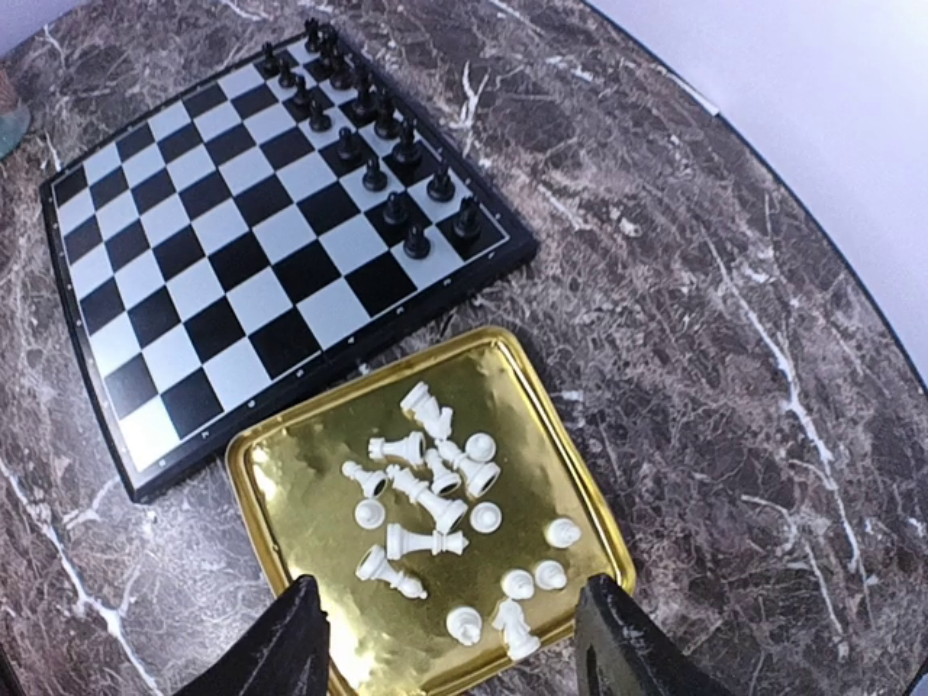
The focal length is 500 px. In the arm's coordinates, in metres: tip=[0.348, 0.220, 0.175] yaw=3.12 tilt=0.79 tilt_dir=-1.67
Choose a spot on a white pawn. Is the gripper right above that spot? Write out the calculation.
White pawn: at (374, 566)
Where the gripper would land: (430, 552)
Offset right in the picture ≈ -0.028 m
Offset up in the picture ≈ -0.007 m
Picture right, in the arm's axes = (cos(yaw), sin(yaw)) = (cos(3.12), sin(3.12)) = (-1.000, 0.022)
Picture up, in the arm's axes = (-sin(yaw), cos(yaw)) = (-0.022, -1.000)
Move = offset right × picture right + offset up × picture up = -0.028 × (-1.000, 0.022) + (-0.007) × (-0.022, -1.000) = (0.028, 0.006) m
Goal = tip + move = (0.348, 0.220) + (0.028, 0.006) = (0.376, 0.226) m
Length of the move = √(0.028² + 0.006²) = 0.029 m
Lined up (within 0.02 m)? 0.029 ≥ 0.02, so no
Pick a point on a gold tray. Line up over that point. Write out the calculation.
Gold tray: at (392, 648)
Where the gripper would land: (430, 552)
Offset right in the picture ≈ -0.021 m
Offset up in the picture ≈ -0.054 m
Picture right, in the arm's axes = (cos(yaw), sin(yaw)) = (cos(3.12), sin(3.12)) = (-1.000, 0.022)
Picture up, in the arm's axes = (-sin(yaw), cos(yaw)) = (-0.022, -1.000)
Move = offset right × picture right + offset up × picture up = -0.021 × (-1.000, 0.022) + (-0.054) × (-0.022, -1.000) = (0.022, 0.054) m
Goal = tip + move = (0.348, 0.220) + (0.022, 0.054) = (0.370, 0.274) m
Length of the move = √(0.022² + 0.054²) = 0.058 m
Lined up before moving (within 0.02 m)? 0.058 ≥ 0.02, so no
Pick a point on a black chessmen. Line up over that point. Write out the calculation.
Black chessmen: at (374, 180)
Where the gripper would land: (430, 552)
Offset right in the picture ≈ -0.038 m
Offset up in the picture ≈ 0.215 m
Picture right, in the arm's axes = (cos(yaw), sin(yaw)) = (cos(3.12), sin(3.12)) = (-1.000, 0.022)
Picture up, in the arm's axes = (-sin(yaw), cos(yaw)) = (-0.022, -1.000)
Move = offset right × picture right + offset up × picture up = -0.038 × (-1.000, 0.022) + 0.215 × (-0.022, -1.000) = (0.033, -0.216) m
Goal = tip + move = (0.348, 0.220) + (0.033, -0.216) = (0.381, 0.004) m
Length of the move = √(0.033² + (-0.216)²) = 0.219 m
Lined up before moving (within 0.02 m)? 0.219 ≥ 0.02, so no
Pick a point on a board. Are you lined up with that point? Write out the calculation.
Board: at (234, 268)
Where the gripper would land: (430, 552)
Offset right in the picture ≈ -0.120 m
Offset up in the picture ≈ 0.155 m
Picture right, in the arm's axes = (cos(yaw), sin(yaw)) = (cos(3.12), sin(3.12)) = (-1.000, 0.022)
Picture up, in the arm's axes = (-sin(yaw), cos(yaw)) = (-0.022, -1.000)
Move = offset right × picture right + offset up × picture up = -0.120 × (-1.000, 0.022) + 0.155 × (-0.022, -1.000) = (0.117, -0.158) m
Goal = tip + move = (0.348, 0.220) + (0.117, -0.158) = (0.465, 0.062) m
Length of the move = √(0.117² + (-0.158)²) = 0.197 m
Lined up (within 0.02 m)? 0.197 ≥ 0.02, so no
